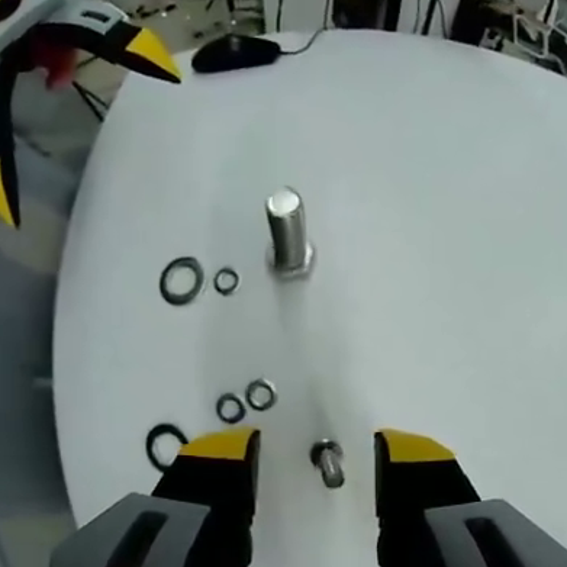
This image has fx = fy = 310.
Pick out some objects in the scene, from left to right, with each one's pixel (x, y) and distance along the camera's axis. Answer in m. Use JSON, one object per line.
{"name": "black computer mouse", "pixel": [226, 52], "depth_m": 0.274}
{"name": "small metal washer", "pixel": [226, 280], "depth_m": 0.205}
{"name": "large silver bolt", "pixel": [290, 254], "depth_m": 0.181}

